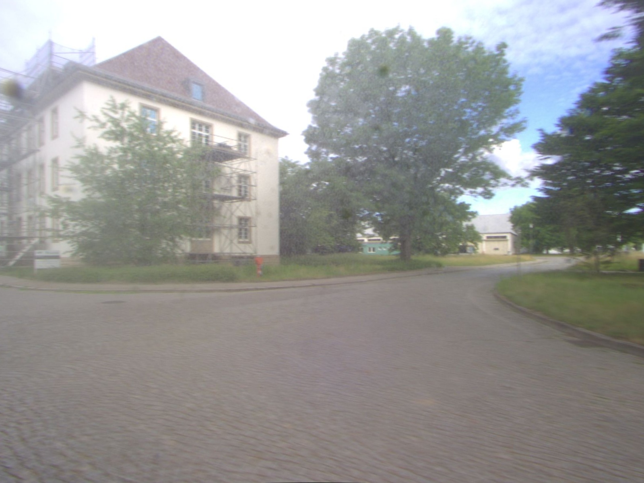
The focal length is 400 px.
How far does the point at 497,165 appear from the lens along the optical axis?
32.7 metres

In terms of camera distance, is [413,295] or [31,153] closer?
[413,295]

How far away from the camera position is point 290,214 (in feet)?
174

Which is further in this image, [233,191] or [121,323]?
[233,191]

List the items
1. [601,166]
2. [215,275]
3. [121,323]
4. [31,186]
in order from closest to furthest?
1. [121,323]
2. [215,275]
3. [601,166]
4. [31,186]

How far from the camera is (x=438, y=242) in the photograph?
197 feet

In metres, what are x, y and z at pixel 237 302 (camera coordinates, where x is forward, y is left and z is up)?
(11.49, 2.48, -1.70)

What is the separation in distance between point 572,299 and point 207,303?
10.1 meters

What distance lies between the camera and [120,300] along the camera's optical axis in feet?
39.1

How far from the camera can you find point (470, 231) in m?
59.1

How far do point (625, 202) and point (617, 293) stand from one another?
11.3m

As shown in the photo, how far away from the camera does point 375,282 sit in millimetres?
19490

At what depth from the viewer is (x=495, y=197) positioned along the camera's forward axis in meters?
35.9

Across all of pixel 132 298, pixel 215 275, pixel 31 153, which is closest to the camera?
pixel 132 298

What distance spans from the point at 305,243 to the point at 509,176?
26.4 meters

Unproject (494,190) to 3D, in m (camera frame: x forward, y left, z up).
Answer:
(29.86, -12.88, 3.64)

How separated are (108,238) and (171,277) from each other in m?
4.26

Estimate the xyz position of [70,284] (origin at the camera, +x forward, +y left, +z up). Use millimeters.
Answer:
(17520, 11349, -1872)

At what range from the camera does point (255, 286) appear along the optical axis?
1730cm

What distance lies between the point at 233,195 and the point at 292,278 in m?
15.2

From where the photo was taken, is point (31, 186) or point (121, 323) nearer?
point (121, 323)

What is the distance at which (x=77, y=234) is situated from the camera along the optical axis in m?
20.7

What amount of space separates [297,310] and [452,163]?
24.6 meters
